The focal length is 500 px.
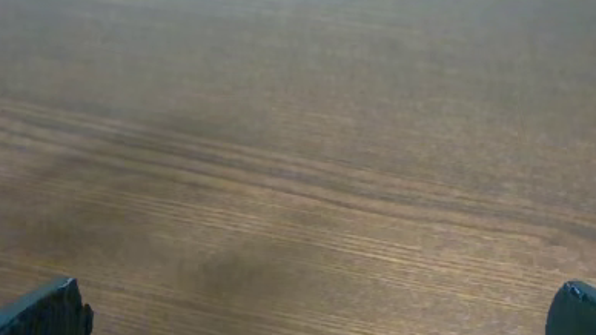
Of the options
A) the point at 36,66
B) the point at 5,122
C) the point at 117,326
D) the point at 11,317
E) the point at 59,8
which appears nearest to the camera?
the point at 11,317

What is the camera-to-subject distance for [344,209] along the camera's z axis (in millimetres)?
276

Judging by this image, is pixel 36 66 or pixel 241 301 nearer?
pixel 241 301

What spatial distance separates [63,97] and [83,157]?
0.06 metres

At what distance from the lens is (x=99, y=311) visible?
239 mm

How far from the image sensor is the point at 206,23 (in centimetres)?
38.9

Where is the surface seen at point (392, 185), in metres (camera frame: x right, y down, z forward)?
(0.055, 0.010, 0.287)

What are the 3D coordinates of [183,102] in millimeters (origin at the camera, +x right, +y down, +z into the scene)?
(-75, -43, 330)

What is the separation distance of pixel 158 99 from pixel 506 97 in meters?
0.24

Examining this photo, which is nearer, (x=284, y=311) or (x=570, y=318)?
(x=570, y=318)

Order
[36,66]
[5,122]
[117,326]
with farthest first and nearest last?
[36,66] > [5,122] > [117,326]

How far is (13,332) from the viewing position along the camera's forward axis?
0.252 feet

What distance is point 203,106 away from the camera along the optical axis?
0.33m

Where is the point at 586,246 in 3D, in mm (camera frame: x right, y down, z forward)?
(153, 42, 262)

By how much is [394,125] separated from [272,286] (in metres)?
0.13

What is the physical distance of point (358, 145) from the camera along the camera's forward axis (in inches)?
12.08

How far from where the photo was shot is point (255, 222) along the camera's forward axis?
27.0cm

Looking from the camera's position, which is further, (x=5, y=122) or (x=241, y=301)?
(x=5, y=122)

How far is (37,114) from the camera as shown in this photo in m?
0.32

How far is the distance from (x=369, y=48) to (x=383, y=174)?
0.402 ft

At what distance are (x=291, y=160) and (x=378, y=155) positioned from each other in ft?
0.17

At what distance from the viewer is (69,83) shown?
0.34 metres

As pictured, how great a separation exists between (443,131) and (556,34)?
6.40 inches
